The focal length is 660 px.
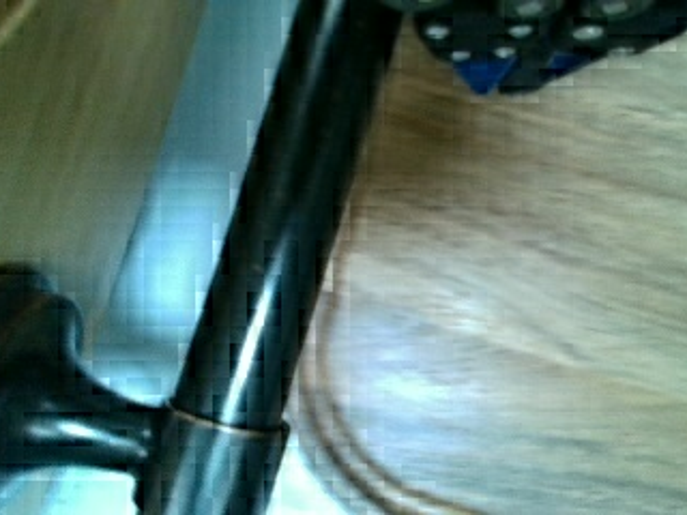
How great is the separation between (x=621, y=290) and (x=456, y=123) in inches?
2.83

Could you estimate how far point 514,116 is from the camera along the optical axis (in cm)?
20.3

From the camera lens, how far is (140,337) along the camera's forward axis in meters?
0.208

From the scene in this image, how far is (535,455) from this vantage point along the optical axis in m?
0.196

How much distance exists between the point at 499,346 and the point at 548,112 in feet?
0.243

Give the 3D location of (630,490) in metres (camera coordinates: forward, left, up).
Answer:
(0.196, -0.085, -0.069)

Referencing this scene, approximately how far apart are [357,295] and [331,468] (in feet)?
0.169

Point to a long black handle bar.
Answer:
[280, 247]

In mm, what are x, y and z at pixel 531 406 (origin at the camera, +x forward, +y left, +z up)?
(197, -56, -45)

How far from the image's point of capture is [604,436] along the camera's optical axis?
197 mm

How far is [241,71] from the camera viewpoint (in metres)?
0.212

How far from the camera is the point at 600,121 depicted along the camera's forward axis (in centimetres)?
20.3

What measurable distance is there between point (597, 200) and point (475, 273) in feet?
0.145

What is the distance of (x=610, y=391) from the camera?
0.648ft

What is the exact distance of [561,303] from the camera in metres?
0.199
